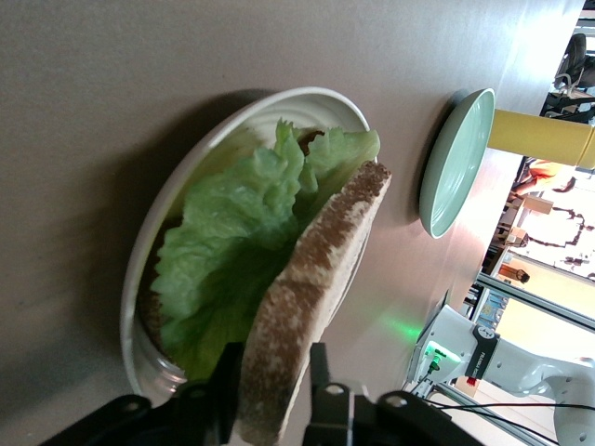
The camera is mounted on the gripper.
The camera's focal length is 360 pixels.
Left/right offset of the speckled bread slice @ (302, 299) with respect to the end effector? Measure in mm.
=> right by 11
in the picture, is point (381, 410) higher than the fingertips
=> no
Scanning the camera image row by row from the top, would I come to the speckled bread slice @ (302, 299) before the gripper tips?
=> yes
